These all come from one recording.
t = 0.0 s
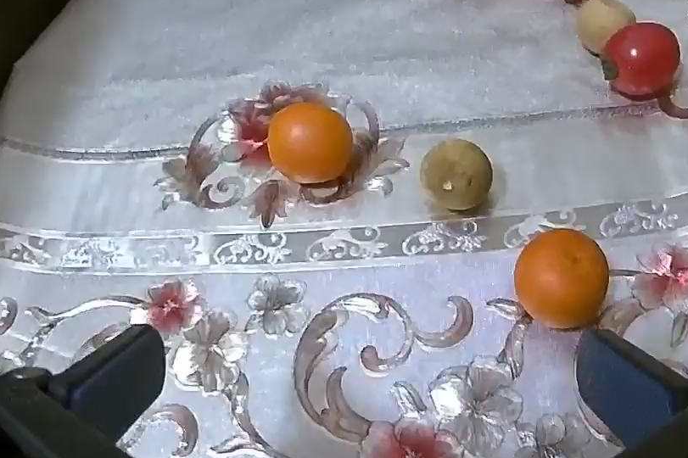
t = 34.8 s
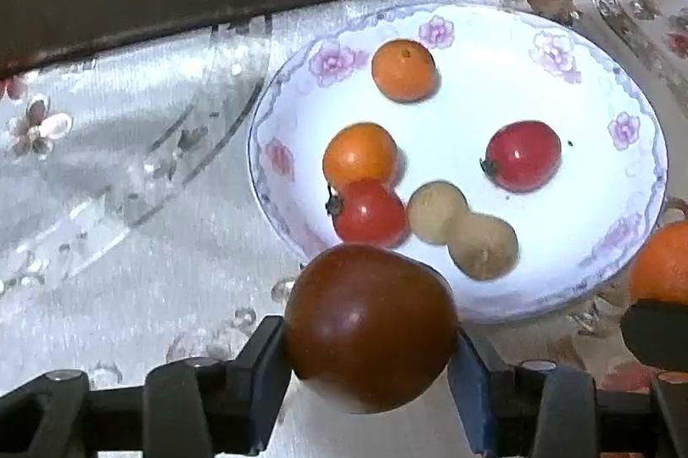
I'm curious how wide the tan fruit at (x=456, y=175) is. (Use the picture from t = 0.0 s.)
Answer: 2.7 cm
